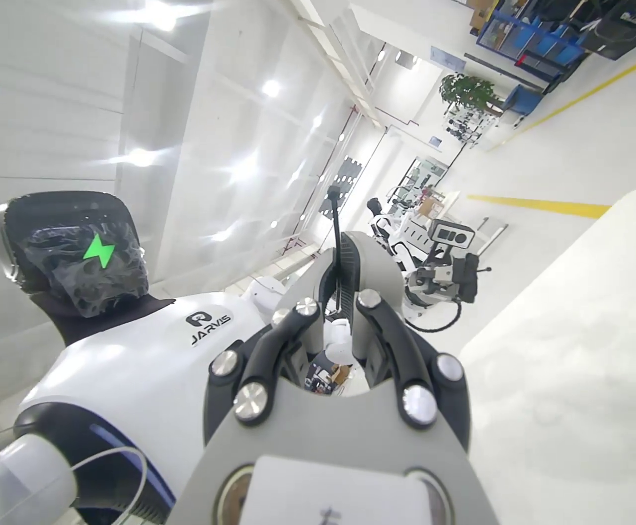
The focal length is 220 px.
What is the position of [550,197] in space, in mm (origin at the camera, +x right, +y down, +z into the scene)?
(1964, -445, 2037)

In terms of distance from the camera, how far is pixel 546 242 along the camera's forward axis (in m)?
1.702

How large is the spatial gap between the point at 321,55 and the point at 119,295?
21.729ft

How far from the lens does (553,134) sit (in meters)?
2.806

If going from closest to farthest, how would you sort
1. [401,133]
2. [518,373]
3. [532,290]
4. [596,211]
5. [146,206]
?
[518,373]
[532,290]
[596,211]
[146,206]
[401,133]

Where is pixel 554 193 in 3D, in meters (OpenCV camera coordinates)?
(1.985, -0.473, 2.021)

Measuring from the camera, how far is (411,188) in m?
6.723

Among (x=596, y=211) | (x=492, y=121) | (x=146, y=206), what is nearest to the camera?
(x=596, y=211)

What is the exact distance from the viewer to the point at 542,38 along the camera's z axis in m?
3.378

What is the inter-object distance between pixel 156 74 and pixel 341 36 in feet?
12.002

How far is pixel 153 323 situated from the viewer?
13.57 inches

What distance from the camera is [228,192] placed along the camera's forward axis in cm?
509.5

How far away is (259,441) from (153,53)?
481.4 centimetres

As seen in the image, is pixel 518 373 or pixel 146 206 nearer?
pixel 518 373

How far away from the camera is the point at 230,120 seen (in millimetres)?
4285

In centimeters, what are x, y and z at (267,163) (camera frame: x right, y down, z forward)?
(-174.7, -206.4, 554.2)

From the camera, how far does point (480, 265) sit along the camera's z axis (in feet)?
7.905

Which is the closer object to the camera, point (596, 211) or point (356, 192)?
point (596, 211)

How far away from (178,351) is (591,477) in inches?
22.30

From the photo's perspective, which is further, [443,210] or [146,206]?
[146,206]

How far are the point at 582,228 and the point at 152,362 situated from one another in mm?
2256

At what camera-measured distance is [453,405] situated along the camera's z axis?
61 millimetres

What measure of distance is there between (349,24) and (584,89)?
14.472 ft
